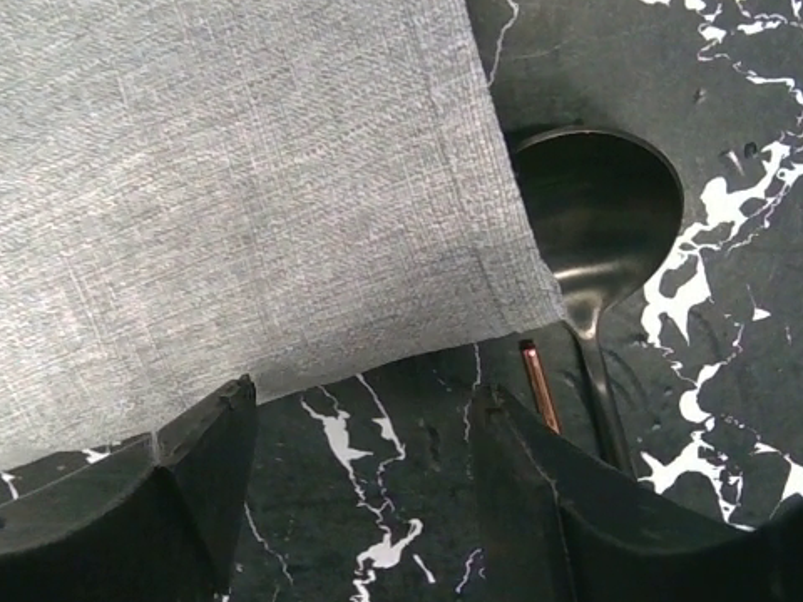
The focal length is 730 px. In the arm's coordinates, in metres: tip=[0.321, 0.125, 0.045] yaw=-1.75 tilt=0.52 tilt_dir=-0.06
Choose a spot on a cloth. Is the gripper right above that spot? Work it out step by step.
Cloth: at (96, 163)
Spot straight below the gripper: (366, 359)
Error right in the picture ≈ -0.061 m
Error up in the picture ≈ 0.044 m
Picture right, in the arm's axes = (cos(yaw), sin(yaw)) = (cos(-1.75), sin(-1.75)) = (-0.178, -0.984)
Picture up, in the arm's axes = (-sin(yaw), cos(yaw)) = (0.984, -0.178)
Move = error right × picture right + error up × picture up = -0.061 × (-0.178, -0.984) + 0.044 × (0.984, -0.178) = (0.054, 0.052) m
Target = tip + move = (0.321, 0.125) + (0.054, 0.052) = (0.375, 0.177) m
Length of the move = √(0.054² + 0.052²) = 0.075 m
Lined up (within 0.02 m)? 0.075 ≥ 0.02, so no
